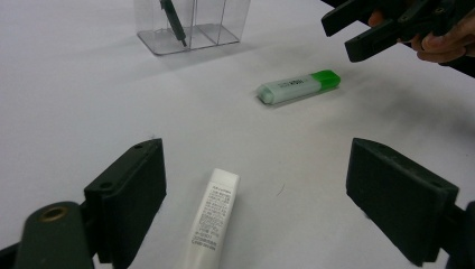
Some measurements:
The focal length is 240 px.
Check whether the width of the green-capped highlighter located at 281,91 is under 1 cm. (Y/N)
N
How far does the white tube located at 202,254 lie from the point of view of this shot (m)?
It's 0.124 m away.
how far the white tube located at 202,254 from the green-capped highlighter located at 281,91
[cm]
That's roughly 18.0 cm.
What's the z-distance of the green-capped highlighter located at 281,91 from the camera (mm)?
Roughly 254 mm.
